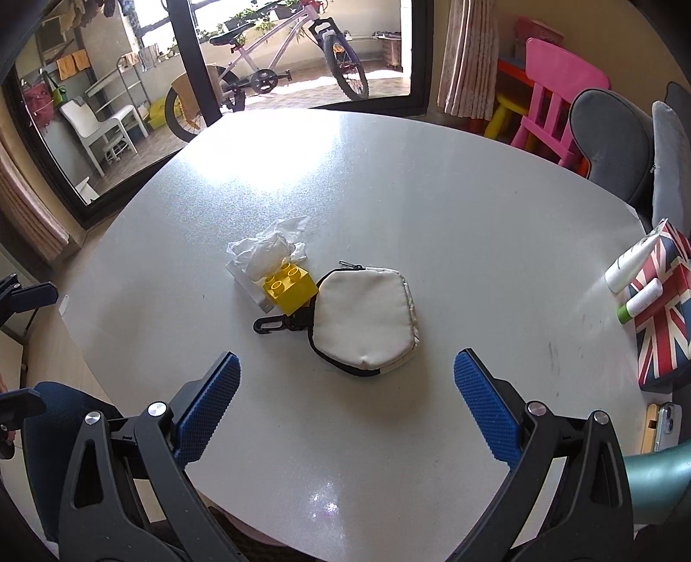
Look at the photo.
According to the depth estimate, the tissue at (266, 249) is 20.7 cm from the camera.
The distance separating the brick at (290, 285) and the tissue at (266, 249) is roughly 4.2 cm.
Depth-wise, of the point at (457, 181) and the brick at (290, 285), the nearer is the brick at (290, 285).
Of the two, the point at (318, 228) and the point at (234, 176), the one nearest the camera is the point at (318, 228).
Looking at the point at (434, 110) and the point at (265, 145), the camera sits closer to the point at (265, 145).
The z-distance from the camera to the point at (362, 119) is 38.2 cm.
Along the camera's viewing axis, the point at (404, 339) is 17.5 cm out.
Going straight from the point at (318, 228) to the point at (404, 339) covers 14.0 cm.
